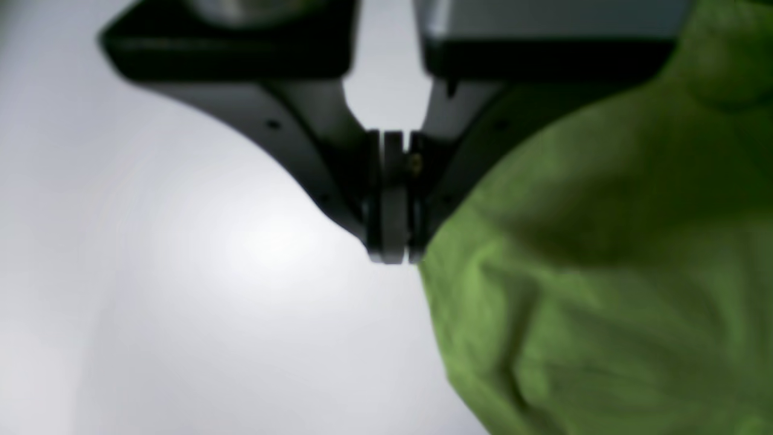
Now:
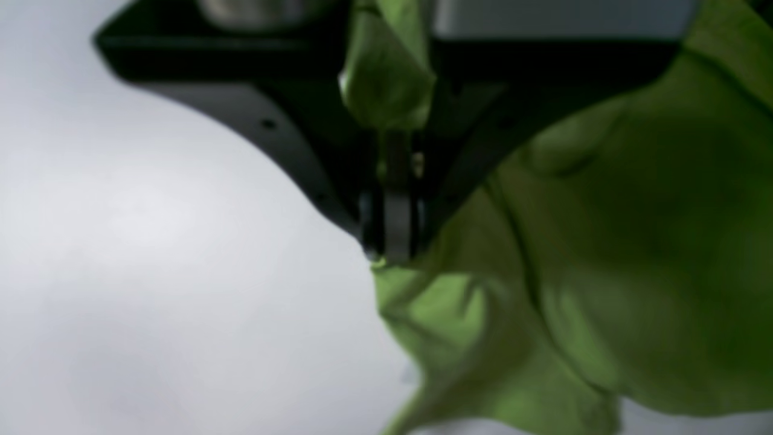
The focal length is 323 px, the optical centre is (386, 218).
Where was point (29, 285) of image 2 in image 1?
[248, 337]
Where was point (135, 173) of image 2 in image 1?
[311, 239]
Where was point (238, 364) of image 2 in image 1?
[415, 404]
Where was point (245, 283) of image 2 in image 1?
[409, 328]
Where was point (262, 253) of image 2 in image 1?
[419, 300]
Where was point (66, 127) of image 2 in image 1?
[257, 209]
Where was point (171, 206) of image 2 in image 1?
[341, 264]
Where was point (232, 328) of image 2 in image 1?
[404, 371]
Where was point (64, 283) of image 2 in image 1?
[274, 333]
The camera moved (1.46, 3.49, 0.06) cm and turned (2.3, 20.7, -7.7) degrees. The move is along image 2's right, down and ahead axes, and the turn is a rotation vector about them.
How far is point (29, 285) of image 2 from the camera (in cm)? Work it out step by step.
In image 1: (248, 337)
Lens distortion: small
Corrected for the turn = (248, 337) rotated by (-2.3, -20.7, 7.7) degrees = (48, 354)
Shift in y = 354 - 285 = 69 px
Pixels from centre = 354 - 218 = 136 px
Depth = (focal length * move down - pixels from centre * move ahead) / shift = (323 * 3.49 - 136 * 0.06) / 69 = (1127.27 - 8.16) / 69 = 1119.11 / 69 = 16.2 cm
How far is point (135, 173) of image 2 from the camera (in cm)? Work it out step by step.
In image 1: (311, 239)
Lens distortion: small
Corrected for the turn = (311, 239) rotated by (-2.3, -20.7, 7.7) degrees = (166, 236)
Shift in y = 236 - 173 = 63 px
Pixels from centre = 236 - 218 = 18 px
Depth = (focal length * move down - pixels from centre * move ahead) / shift = (323 * 3.49 - 18 * 0.06) / 63 = (1127.27 - 1.08) / 63 = 1126.19 / 63 = 17.9 cm
